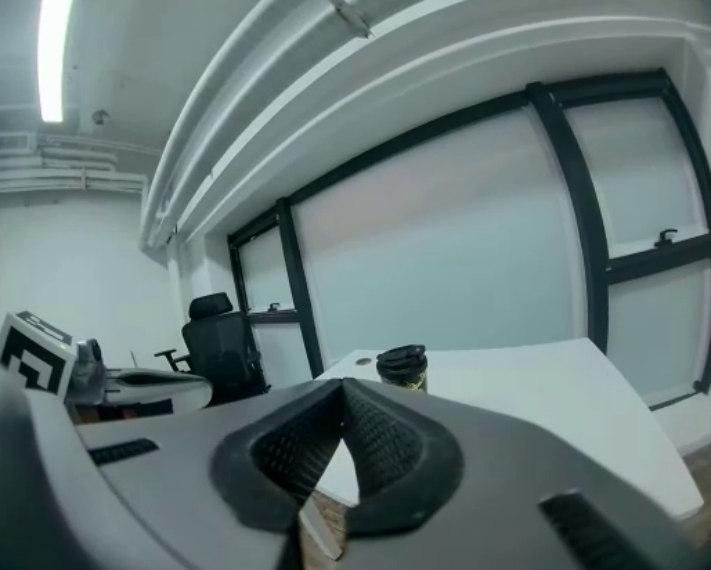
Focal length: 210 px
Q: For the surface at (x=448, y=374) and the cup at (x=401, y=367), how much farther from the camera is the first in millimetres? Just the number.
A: 249
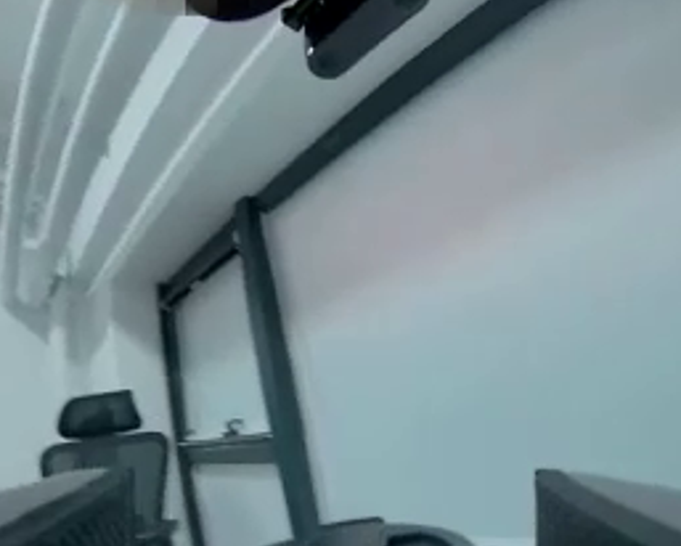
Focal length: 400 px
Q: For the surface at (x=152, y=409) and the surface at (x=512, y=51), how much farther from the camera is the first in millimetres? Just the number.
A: 965
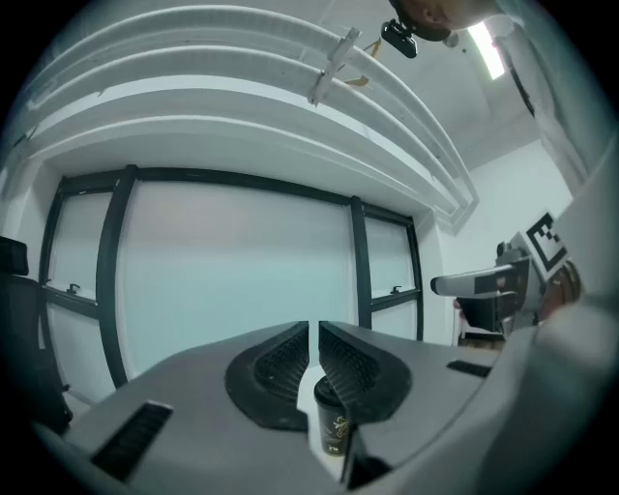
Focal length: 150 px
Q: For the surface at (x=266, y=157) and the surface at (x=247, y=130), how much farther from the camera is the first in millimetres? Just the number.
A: 137
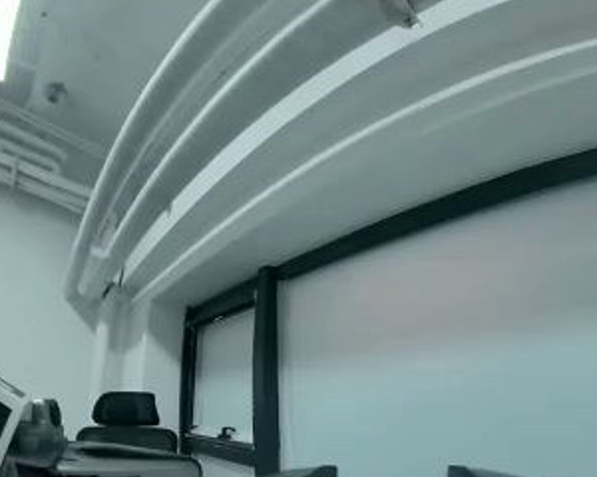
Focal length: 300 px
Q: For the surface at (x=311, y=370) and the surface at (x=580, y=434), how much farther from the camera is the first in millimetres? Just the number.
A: 755
